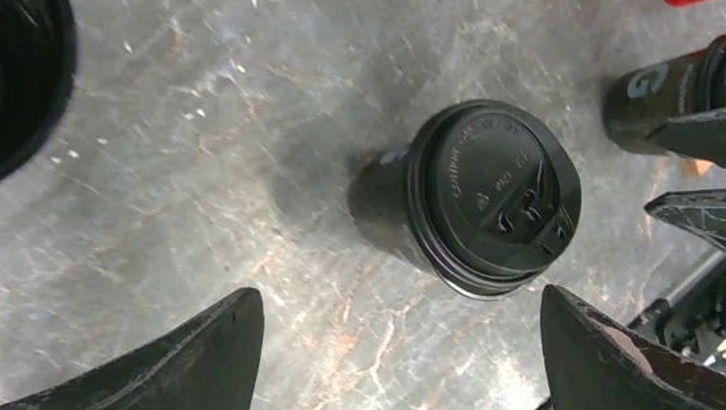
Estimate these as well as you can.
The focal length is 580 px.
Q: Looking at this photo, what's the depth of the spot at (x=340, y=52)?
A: 33.0 cm.
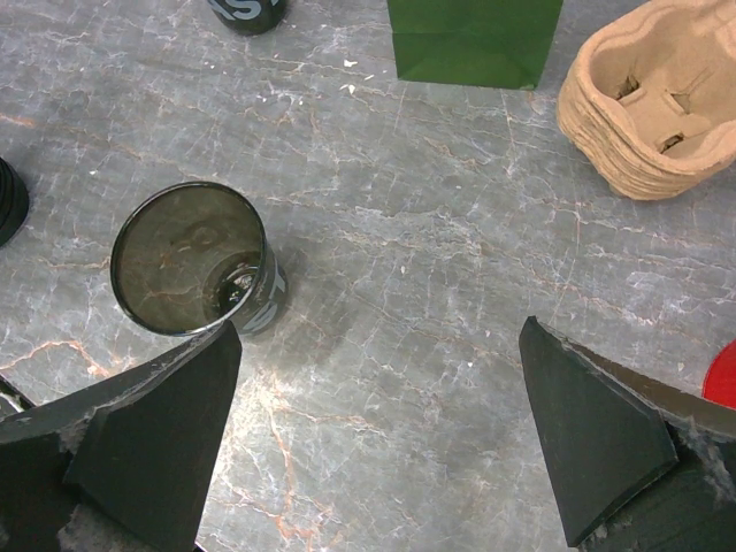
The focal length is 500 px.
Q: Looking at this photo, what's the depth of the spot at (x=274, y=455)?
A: 32.8 cm.
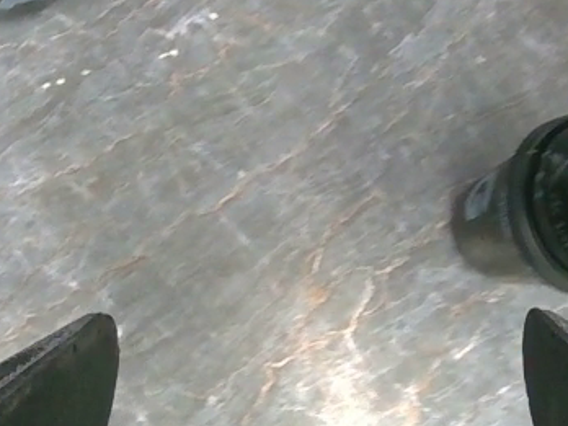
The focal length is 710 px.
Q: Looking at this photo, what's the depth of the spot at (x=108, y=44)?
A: 38.0 cm.
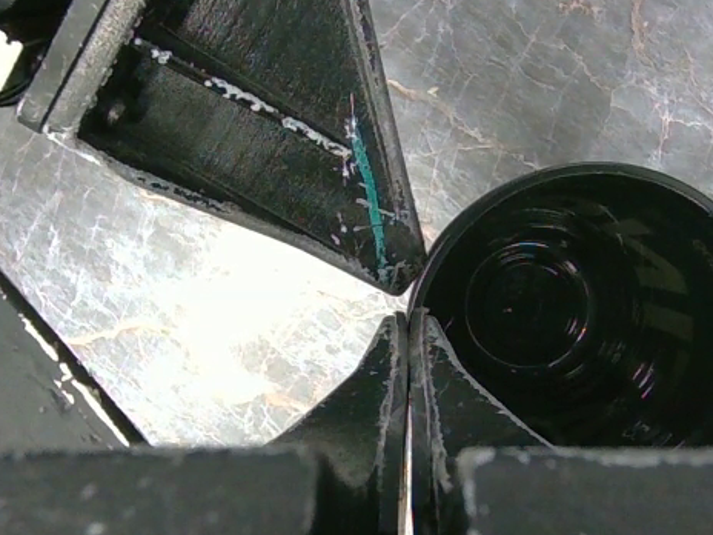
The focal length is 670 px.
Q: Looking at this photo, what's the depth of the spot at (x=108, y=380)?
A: 33.4 cm.
